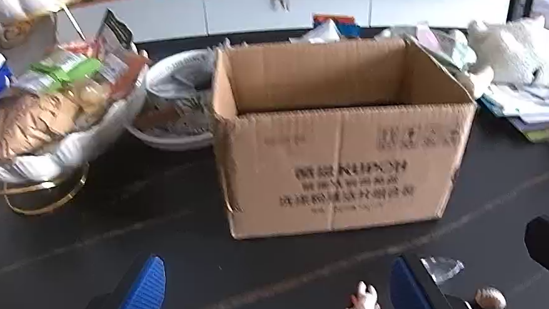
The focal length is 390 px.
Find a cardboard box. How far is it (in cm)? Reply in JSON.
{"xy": [338, 136], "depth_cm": 32.1}
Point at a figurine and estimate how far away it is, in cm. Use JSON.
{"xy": [362, 308], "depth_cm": 31.9}
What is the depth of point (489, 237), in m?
0.383
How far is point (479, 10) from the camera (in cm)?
141.3
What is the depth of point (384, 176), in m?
0.357
